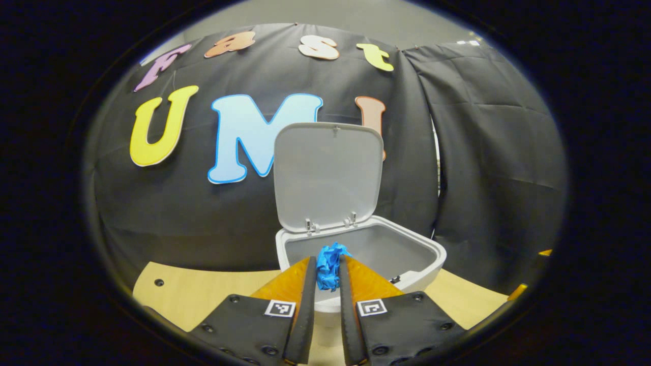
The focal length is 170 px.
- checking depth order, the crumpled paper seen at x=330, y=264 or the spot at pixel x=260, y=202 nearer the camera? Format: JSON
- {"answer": "crumpled paper seen at x=330, y=264"}
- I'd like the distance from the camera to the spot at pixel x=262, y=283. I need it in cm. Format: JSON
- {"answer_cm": 44.5}
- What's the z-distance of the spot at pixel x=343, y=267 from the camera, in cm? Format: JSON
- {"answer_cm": 11.2}
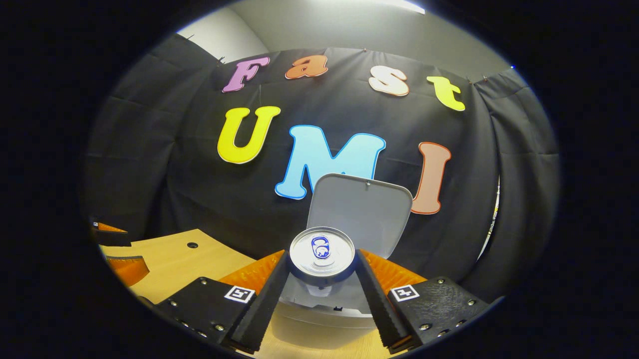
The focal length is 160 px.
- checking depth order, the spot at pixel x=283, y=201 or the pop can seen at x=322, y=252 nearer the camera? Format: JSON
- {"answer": "pop can seen at x=322, y=252"}
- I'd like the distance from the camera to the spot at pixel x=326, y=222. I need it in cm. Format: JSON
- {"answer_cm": 28.1}
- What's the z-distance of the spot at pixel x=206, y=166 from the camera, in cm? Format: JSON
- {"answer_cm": 62.6}
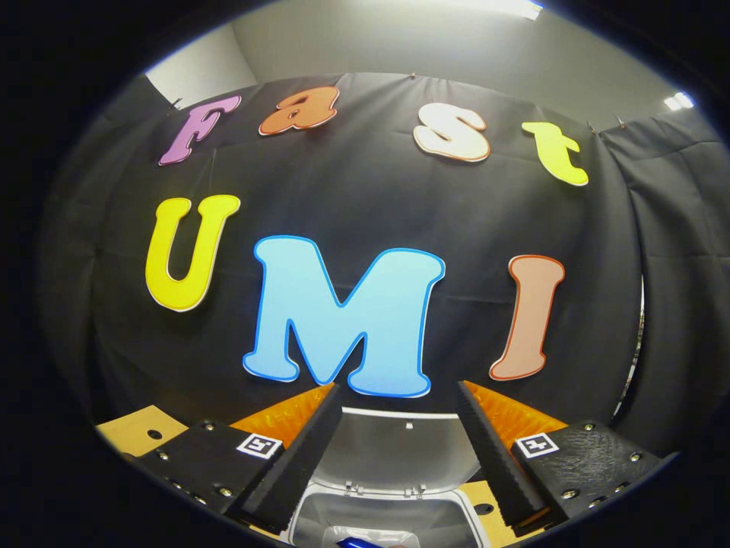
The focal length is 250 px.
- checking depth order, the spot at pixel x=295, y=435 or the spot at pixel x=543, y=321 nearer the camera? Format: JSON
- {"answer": "spot at pixel x=295, y=435"}
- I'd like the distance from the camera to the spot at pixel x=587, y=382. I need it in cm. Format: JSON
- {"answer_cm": 33.7}
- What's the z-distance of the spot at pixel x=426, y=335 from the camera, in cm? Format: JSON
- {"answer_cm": 38.5}
